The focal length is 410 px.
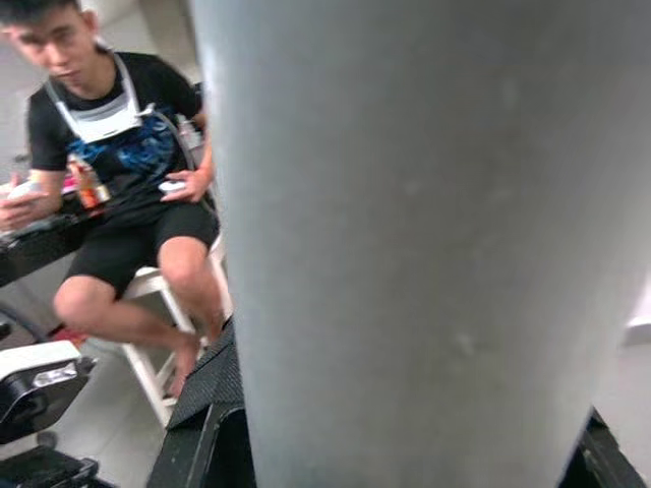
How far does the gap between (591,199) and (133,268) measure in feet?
3.726

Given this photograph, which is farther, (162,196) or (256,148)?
(162,196)

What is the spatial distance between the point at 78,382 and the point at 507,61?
9.25 inches

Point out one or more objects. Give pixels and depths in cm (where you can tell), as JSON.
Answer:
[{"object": "leg", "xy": [427, 233], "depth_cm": 4.7}, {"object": "person", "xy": [123, 162]}]

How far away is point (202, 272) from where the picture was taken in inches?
37.86

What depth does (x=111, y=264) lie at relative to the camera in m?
1.012

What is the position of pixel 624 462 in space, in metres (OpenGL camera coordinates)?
(0.044, -0.033, -0.061)

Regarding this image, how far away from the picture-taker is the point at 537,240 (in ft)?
0.150

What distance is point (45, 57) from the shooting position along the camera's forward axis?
880mm

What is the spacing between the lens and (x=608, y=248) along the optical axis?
47mm

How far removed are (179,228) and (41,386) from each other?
0.860m

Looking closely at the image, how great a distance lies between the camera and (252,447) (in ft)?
0.209

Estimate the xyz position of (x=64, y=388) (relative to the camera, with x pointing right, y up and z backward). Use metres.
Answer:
(-0.131, -0.074, -0.203)

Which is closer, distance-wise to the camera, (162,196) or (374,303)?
(374,303)

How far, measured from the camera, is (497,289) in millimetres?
47

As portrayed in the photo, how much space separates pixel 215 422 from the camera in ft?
0.204

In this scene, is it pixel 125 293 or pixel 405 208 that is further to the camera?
pixel 125 293
